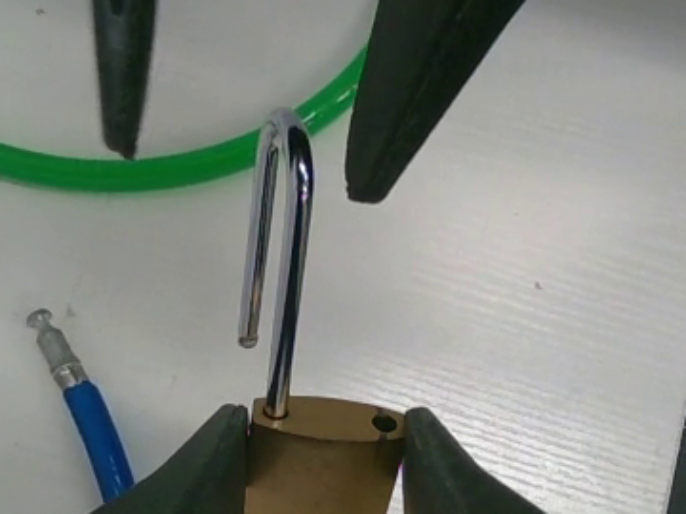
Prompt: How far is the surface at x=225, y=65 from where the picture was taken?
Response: 31.2 cm.

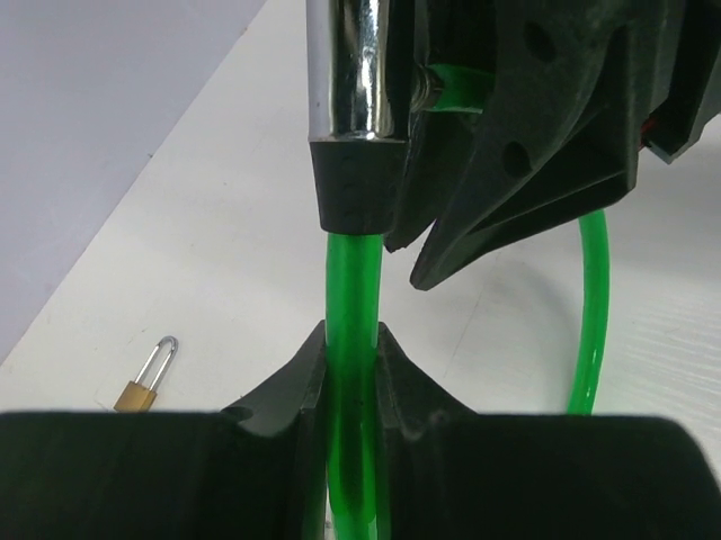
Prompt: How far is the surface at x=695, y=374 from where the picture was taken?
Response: 22.8 cm.

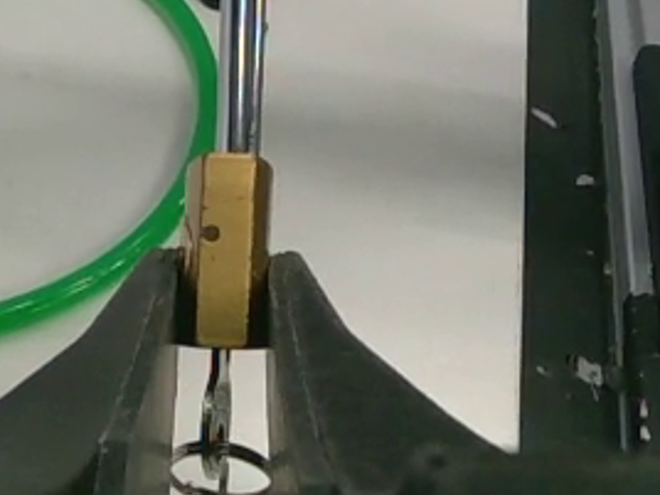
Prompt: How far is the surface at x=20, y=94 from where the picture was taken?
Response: 45.3 cm.

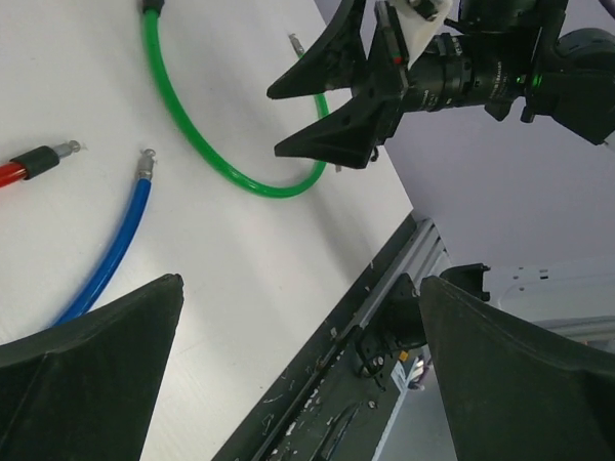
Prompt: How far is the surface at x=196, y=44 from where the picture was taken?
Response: 44.6 cm.

